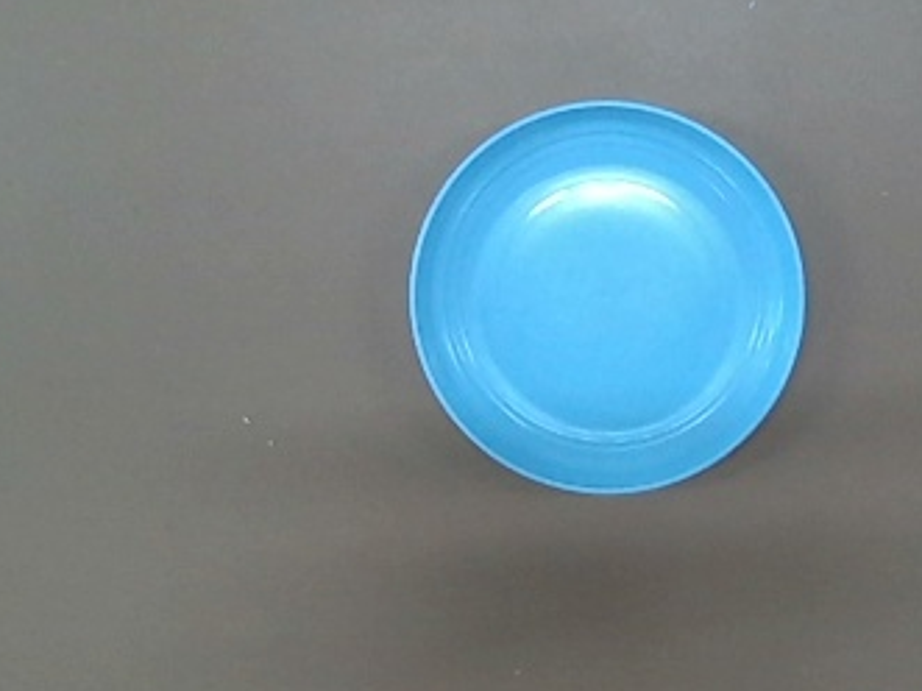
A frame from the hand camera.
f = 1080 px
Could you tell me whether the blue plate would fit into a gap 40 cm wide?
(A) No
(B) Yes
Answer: (B) Yes
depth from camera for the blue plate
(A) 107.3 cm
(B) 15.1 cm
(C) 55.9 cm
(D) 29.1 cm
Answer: (C) 55.9 cm
